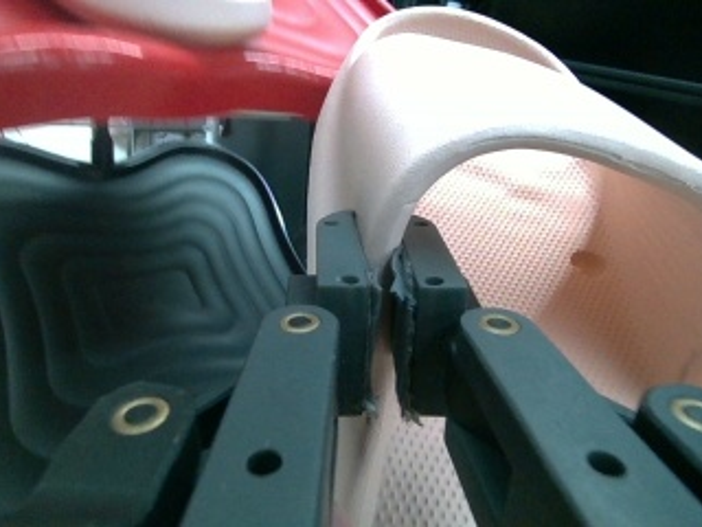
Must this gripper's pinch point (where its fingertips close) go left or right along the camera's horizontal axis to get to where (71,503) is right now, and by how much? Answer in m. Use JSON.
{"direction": "left", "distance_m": 0.030}

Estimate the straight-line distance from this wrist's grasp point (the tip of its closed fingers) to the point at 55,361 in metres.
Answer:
0.238

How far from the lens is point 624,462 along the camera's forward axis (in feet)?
0.168

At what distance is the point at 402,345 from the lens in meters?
0.087

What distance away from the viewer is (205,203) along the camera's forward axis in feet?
1.294

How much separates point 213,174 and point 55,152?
0.397ft

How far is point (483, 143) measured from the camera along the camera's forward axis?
0.315 ft

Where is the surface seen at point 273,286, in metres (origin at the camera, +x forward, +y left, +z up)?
(0.376, 0.062, -0.018)

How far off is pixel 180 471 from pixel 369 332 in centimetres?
4.1

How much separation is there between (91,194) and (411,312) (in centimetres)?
33.2

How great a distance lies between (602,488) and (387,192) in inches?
2.60

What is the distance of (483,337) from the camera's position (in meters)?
0.073

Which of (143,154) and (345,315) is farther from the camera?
(143,154)

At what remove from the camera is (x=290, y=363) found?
66 mm

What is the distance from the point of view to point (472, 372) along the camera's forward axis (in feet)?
0.234

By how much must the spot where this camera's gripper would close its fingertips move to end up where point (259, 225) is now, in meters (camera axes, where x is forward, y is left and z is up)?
(0.301, 0.081, 0.029)

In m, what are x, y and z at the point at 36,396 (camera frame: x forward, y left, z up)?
(0.248, 0.168, -0.071)

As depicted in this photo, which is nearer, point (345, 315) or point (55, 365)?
point (345, 315)

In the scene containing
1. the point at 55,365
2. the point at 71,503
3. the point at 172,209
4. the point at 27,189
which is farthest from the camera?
the point at 172,209

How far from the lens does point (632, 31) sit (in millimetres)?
1001

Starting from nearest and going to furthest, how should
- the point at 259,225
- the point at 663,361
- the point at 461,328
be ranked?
the point at 461,328 < the point at 663,361 < the point at 259,225

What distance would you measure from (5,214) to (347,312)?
314 millimetres

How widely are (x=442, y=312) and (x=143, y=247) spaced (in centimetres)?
30.6

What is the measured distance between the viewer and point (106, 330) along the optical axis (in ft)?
0.950

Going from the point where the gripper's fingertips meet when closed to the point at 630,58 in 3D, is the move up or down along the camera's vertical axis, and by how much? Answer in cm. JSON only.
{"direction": "up", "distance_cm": 43.0}

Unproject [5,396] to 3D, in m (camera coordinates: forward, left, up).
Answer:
(0.241, 0.179, -0.069)

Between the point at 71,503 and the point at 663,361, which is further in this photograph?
the point at 663,361
